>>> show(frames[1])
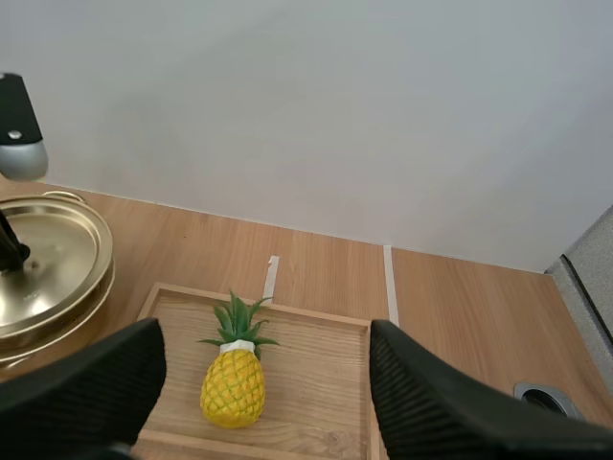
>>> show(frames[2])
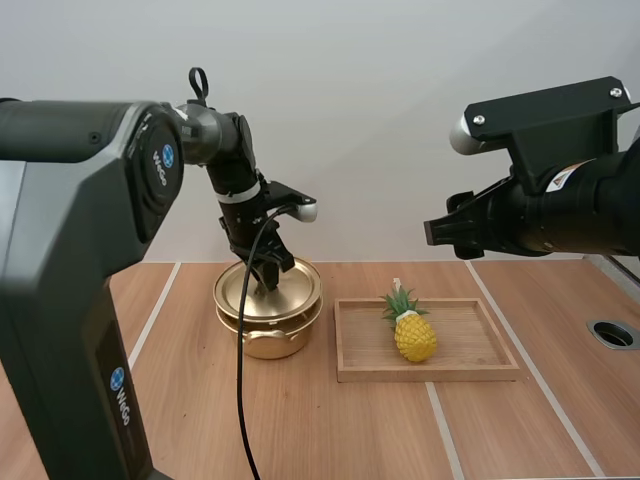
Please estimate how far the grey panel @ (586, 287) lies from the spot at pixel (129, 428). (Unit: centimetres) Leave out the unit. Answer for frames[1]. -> 60.2
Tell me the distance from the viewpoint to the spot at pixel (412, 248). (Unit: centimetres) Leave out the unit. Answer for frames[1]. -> 56.1
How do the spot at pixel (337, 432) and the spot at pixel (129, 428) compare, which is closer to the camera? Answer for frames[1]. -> spot at pixel (129, 428)
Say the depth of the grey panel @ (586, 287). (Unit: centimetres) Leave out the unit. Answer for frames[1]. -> 51.2
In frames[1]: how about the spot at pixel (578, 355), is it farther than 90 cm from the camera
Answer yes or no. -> no
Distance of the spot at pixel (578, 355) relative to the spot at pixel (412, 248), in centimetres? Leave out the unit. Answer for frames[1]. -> 25.2
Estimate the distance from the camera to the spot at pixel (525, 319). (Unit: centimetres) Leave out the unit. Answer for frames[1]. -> 50.5
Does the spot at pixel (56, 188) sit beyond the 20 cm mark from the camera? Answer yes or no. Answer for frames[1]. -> yes
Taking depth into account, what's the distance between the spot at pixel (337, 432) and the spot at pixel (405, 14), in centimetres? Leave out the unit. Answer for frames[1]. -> 40.3
